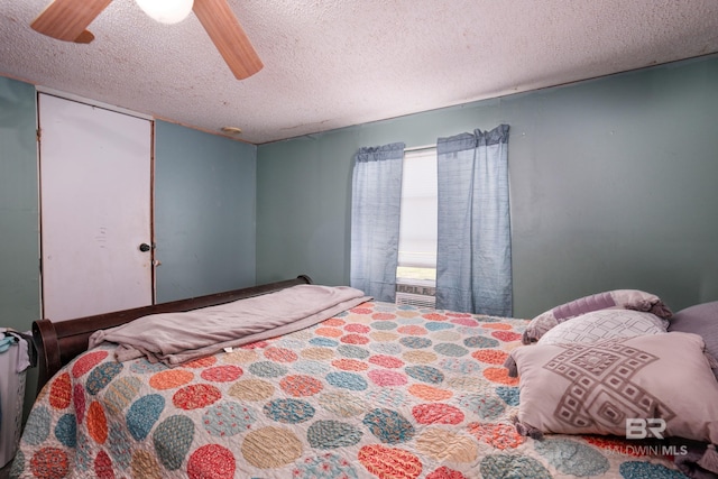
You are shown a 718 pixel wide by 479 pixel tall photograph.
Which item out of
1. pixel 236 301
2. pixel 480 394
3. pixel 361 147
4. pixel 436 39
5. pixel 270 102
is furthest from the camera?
pixel 361 147

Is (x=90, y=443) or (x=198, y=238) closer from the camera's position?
(x=90, y=443)

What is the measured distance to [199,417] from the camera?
3.18 ft

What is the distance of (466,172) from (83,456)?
9.07 ft

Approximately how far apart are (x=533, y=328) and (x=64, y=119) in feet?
11.5

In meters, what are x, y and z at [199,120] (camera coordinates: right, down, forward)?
(-1.54, -1.15, 3.14)

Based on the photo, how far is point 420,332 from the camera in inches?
71.8

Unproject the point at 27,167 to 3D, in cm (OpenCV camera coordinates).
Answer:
(-236, -51, 231)

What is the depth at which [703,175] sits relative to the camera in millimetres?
1989

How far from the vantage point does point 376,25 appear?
67.0 inches

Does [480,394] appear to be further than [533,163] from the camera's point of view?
No

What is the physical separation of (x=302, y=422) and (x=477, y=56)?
217cm

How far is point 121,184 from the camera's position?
2814mm

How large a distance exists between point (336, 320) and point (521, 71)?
2070mm

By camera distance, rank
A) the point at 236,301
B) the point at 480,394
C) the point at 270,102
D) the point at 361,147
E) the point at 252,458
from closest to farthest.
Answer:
the point at 252,458 → the point at 480,394 → the point at 236,301 → the point at 270,102 → the point at 361,147

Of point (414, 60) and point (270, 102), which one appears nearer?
point (414, 60)

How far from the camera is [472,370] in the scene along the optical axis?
1324 millimetres

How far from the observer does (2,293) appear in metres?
2.22

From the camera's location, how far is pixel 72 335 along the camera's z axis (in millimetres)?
1461

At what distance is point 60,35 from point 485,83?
2.42 m

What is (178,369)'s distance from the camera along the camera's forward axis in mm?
1269

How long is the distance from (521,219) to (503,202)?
7.4 inches

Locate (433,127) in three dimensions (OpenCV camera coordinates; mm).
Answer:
(670, -1008, 2922)
